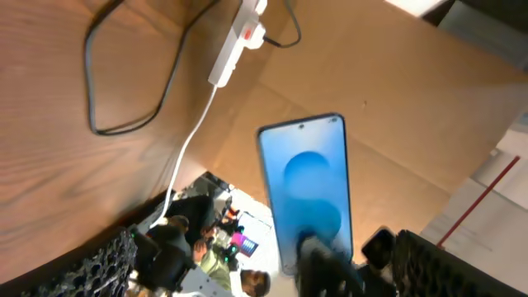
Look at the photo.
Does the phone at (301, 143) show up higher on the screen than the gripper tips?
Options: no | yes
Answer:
yes
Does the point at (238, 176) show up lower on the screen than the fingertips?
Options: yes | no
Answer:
no
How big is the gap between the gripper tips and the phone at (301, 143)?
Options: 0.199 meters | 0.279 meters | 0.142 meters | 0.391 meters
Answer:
0.142 meters
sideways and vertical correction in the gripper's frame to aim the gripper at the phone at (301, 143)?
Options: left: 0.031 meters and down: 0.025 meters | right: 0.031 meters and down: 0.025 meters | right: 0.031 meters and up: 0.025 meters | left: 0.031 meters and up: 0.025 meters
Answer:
right: 0.031 meters and down: 0.025 meters
